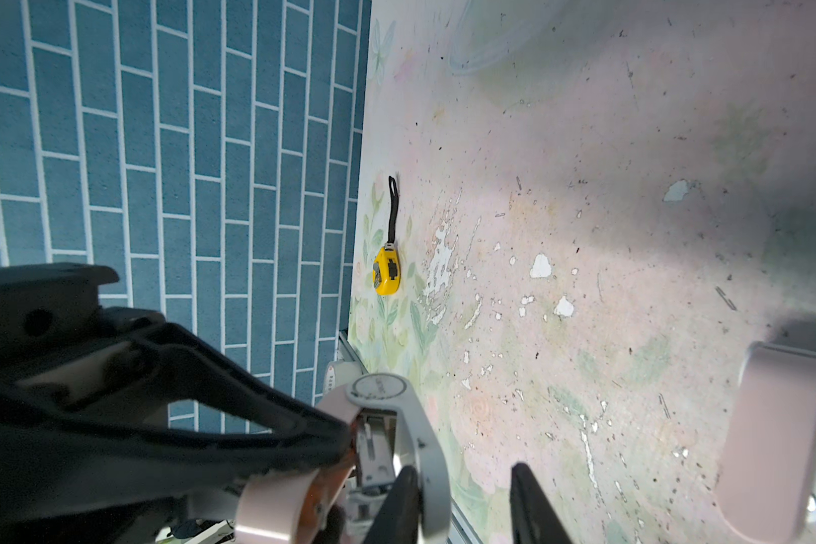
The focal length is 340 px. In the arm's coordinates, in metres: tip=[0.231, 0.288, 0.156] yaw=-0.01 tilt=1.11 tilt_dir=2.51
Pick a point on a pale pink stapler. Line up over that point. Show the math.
Pale pink stapler: pixel (775, 490)
Where the gripper would land: (456, 481)
Offset right in the picture ≈ 0.040 m
Offset up in the picture ≈ -0.012 m
Picture right, in the arm's axes = (cos(yaw), sin(yaw)) = (cos(-0.01), sin(-0.01)) = (1.000, -0.010)
Picture up, in the arm's axes = (-sin(yaw), cos(yaw)) = (0.010, 1.000)
Move = offset right × picture right + offset up × picture up = 0.040 × (1.000, -0.010) + (-0.012) × (0.010, 1.000) = (0.040, -0.012) m
New position = tip + move = (0.231, 0.288) + (0.040, -0.012) = (0.271, 0.276) m
Distance to move = √(0.040² + (-0.012)²) = 0.042 m
Lined up already (within 0.02 m)? 0.042 ≥ 0.02, so no
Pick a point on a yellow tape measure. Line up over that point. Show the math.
Yellow tape measure: pixel (386, 267)
Where the gripper would land: (456, 481)
Offset right in the picture ≈ -0.361 m
Offset up in the picture ≈ 0.102 m
Picture right, in the arm's axes = (cos(yaw), sin(yaw)) = (cos(-0.01), sin(-0.01)) = (1.000, -0.010)
Picture up, in the arm's axes = (-sin(yaw), cos(yaw)) = (0.010, 1.000)
Move = offset right × picture right + offset up × picture up = -0.361 × (1.000, -0.010) + 0.102 × (0.010, 1.000) = (-0.360, 0.106) m
New position = tip + move = (0.231, 0.288) + (-0.360, 0.106) = (-0.129, 0.394) m
Distance to move = √((-0.360)² + 0.106²) = 0.375 m
Lined up already (within 0.02 m)? 0.375 ≥ 0.02, so no
